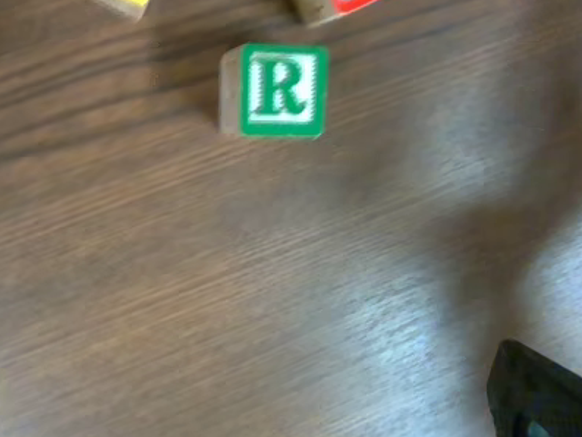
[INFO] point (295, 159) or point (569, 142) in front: point (295, 159)
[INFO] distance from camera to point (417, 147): 21.8 cm
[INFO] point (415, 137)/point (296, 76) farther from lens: point (415, 137)
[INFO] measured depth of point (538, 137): 23.9 cm
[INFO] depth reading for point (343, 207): 21.3 cm
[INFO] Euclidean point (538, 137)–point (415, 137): 6.5 cm
